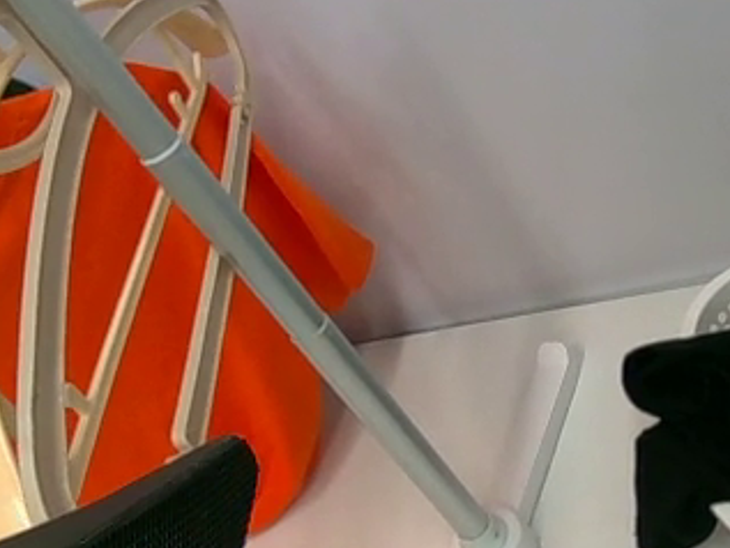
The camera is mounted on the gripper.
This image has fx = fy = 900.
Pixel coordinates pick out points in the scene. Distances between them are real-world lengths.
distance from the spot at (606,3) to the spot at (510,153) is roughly 0.15 m
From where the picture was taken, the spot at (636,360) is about 0.54 m away.
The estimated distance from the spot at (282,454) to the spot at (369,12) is 0.35 m.
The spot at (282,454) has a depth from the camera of 0.74 m.
